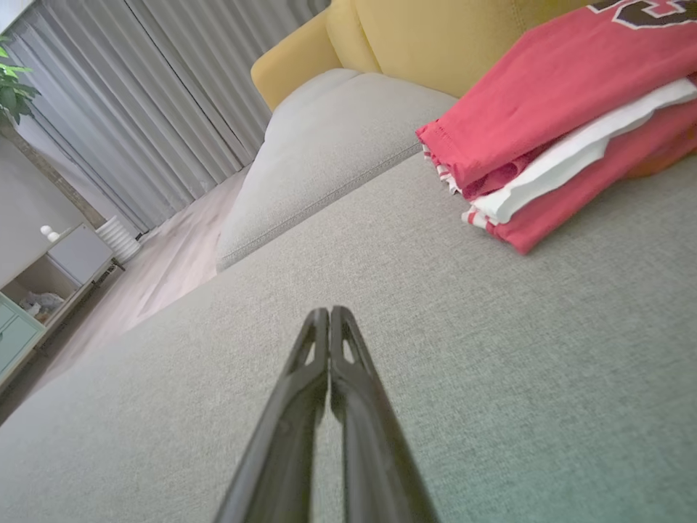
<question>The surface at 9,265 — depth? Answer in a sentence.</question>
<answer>The surface at 9,265 lies at roughly 2.24 m from the camera.</answer>
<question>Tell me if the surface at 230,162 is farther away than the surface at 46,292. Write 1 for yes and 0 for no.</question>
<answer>1</answer>
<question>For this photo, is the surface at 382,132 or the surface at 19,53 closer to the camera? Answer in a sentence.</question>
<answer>Of the surface at 382,132 and the surface at 19,53, the shallower in depth is the surface at 382,132.</answer>
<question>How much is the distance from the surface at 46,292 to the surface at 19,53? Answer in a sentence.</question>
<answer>The Euclidean distance from the surface at 46,292 to the surface at 19,53 measures 2.25 m.</answer>
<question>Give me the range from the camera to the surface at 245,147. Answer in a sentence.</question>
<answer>The distance between the lens and the surface at 245,147 is 3.59 m.</answer>
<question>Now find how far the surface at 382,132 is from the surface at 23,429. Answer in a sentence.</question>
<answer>A straight line from the surface at 23,429 to the surface at 382,132 would be 0.67 m long.</answer>
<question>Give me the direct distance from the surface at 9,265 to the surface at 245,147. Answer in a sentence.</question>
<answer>The 3D distance between the surface at 9,265 and the surface at 245,147 comes to 2.18 m.</answer>
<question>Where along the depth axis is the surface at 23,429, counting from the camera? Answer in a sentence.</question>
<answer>The distance between the camera and the surface at 23,429 comes out to 0.39 m.</answer>
